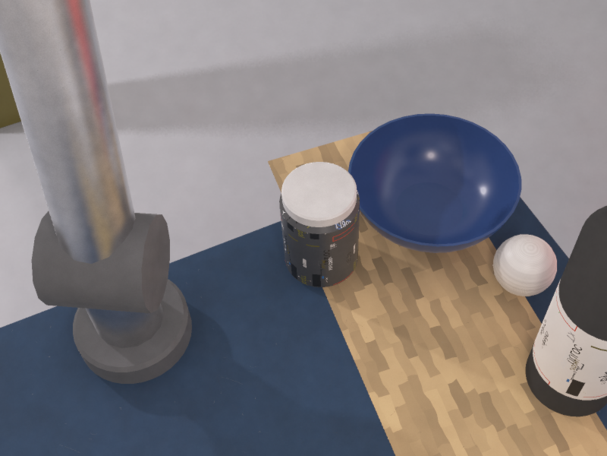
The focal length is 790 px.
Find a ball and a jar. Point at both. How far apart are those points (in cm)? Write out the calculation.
Ball: pixel (525, 265), depth ≈ 82.1 cm
Jar: pixel (320, 223), depth ≈ 78.9 cm
Gap in the image plane ≈ 21.8 cm
Depth gap = 82.1 - 78.9 = 3.2 cm
Distance = √(gap in the image plane² + depth gap²) = √(21.8² + 3.2²) = 22.0 cm
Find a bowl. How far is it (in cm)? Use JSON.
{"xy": [435, 182], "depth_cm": 96.4}
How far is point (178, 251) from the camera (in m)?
1.742
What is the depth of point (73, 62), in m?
0.575
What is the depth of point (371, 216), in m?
0.909
